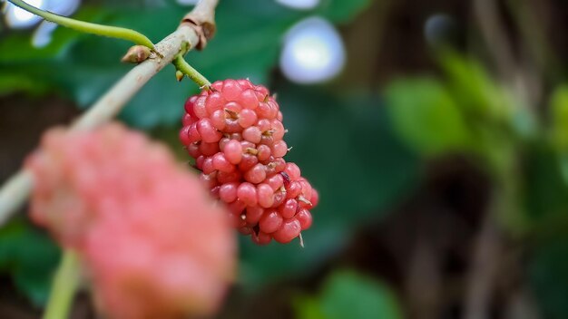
Width-wise, the unripe mulberry at (247, 159) comes in at 1.2cm.
Relative to the camera, the unripe mulberry at (247, 159) sits at a depth of 14.3cm.
The maximum extent of the unripe mulberry at (247, 159) is roughly 2.2cm.
The green stem at (190, 72) lies at roughly 14.5cm from the camera.
